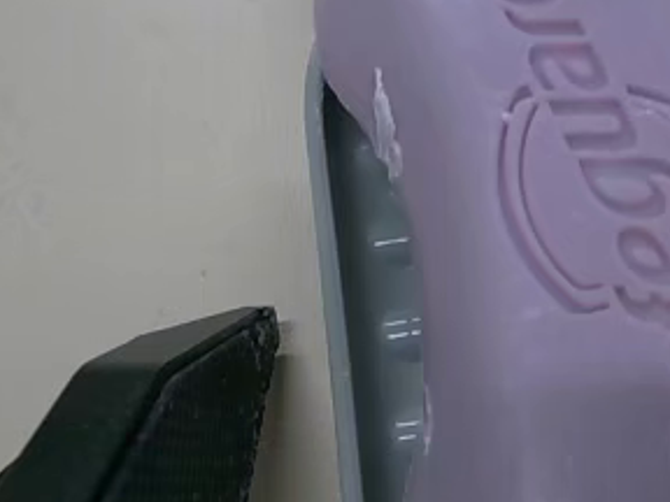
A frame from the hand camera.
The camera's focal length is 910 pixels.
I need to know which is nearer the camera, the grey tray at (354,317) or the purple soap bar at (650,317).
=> purple soap bar
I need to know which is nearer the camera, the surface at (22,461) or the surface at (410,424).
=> surface at (22,461)
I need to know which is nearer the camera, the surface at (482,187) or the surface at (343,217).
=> surface at (482,187)
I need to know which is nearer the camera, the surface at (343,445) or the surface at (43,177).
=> surface at (343,445)
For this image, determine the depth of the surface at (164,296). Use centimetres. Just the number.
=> 12
